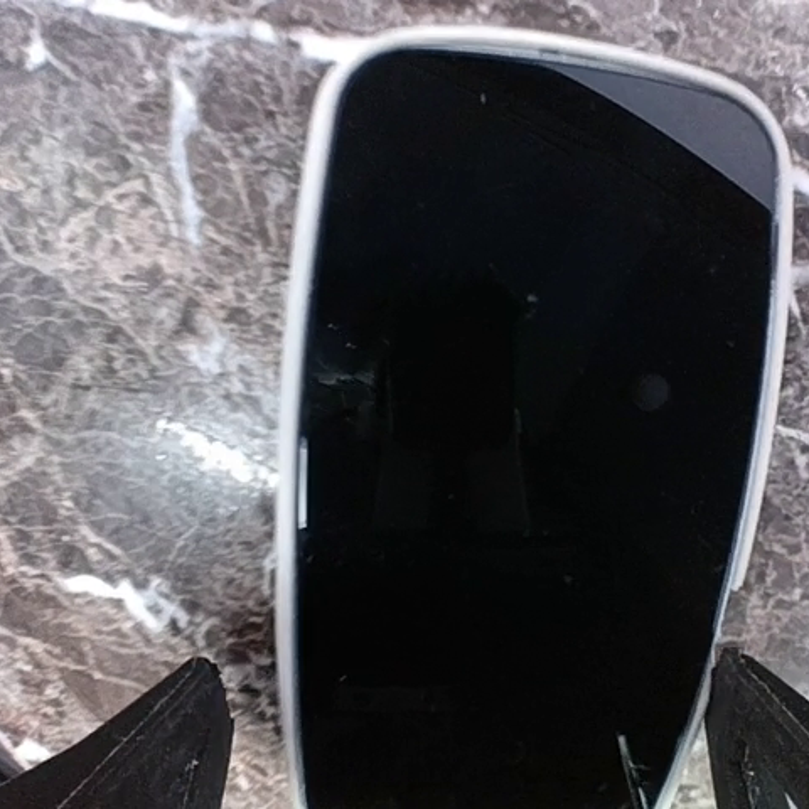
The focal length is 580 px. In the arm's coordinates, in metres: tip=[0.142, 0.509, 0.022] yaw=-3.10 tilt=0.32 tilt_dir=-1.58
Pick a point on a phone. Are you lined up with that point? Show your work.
Phone: at (526, 423)
Spot straight below the gripper: (467, 687)
Gap right in the picture ≈ 0.010 m
Gap up in the picture ≈ 0.050 m
Picture right, in the arm's axes = (cos(yaw), sin(yaw)) = (cos(-3.10), sin(-3.10)) = (-0.999, -0.042)
Picture up, in the arm's axes = (-sin(yaw), cos(yaw)) = (0.042, -0.999)
Move = gap right * picture right + gap up * picture up = 0.010 * (-0.999, -0.042) + 0.050 * (0.042, -0.999) = (-0.008, -0.050) m
Target = tip + move = (0.142, 0.509) + (-0.008, -0.050) = (0.134, 0.459) m
Length of the move = sqrt((-0.008)^2 + (-0.050)^2) = 0.051 m
Lined up (within 0.02 m)? 0.051 >= 0.02, so no
